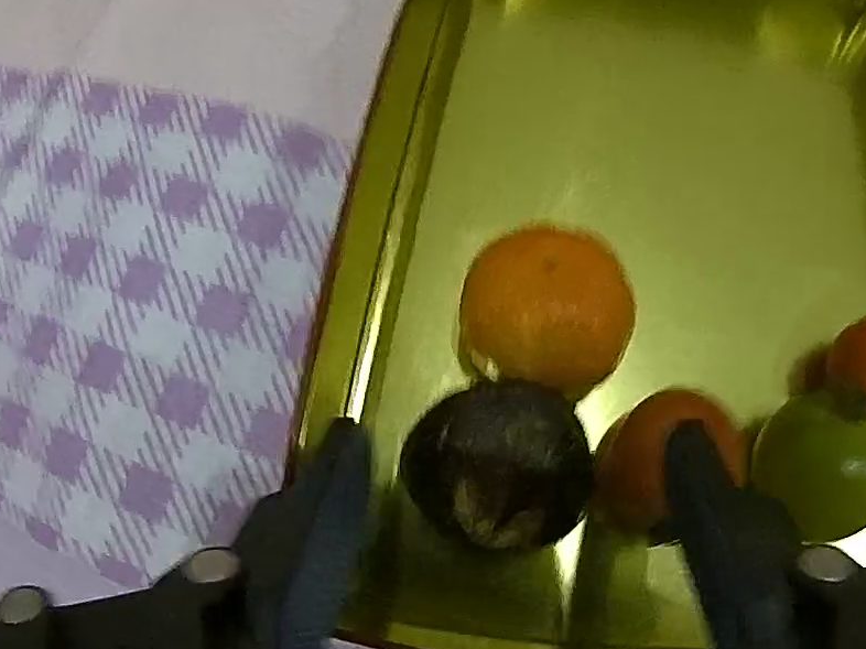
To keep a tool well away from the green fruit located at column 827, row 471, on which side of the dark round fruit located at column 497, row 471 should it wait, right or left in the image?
left
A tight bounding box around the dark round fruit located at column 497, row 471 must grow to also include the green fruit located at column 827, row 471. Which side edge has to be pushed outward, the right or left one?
right
